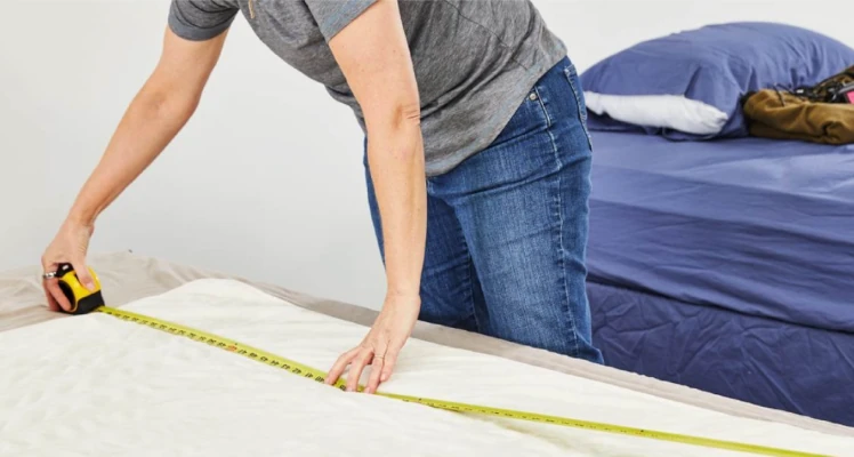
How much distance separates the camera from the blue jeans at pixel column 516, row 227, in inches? 88.8 inches
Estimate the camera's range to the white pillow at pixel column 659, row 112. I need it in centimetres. 353.8 centimetres
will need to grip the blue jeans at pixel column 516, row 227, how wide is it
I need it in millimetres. 437 millimetres
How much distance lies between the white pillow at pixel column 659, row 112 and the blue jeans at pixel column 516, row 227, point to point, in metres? 1.378 metres
